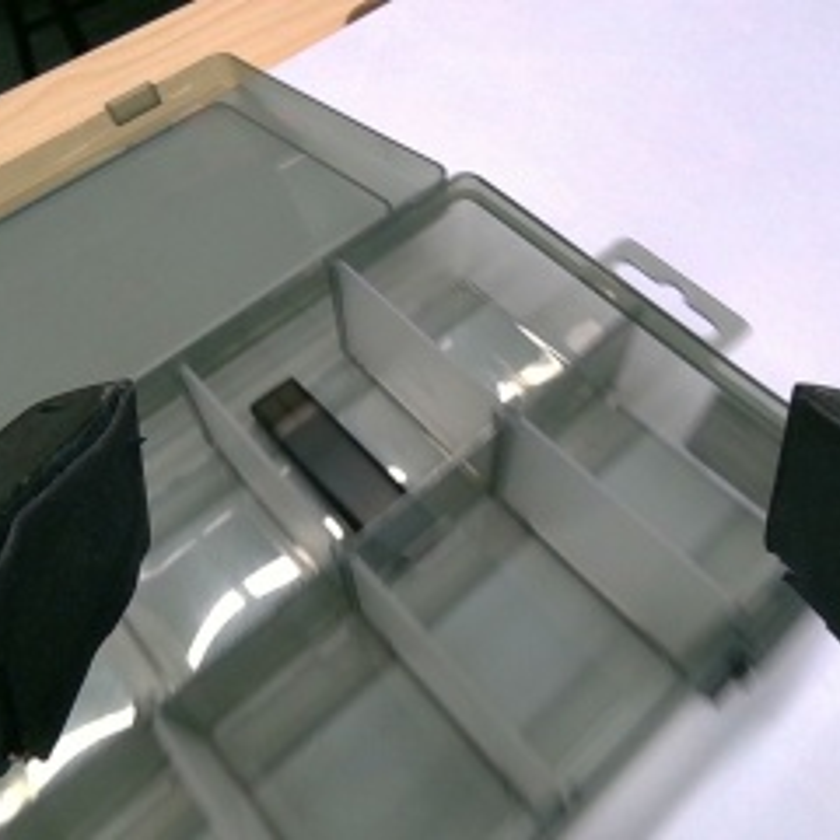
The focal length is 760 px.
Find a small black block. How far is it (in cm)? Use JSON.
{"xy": [330, 460], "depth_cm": 20.3}
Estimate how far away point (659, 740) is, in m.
0.174
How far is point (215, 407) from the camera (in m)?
0.174
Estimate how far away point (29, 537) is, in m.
0.070
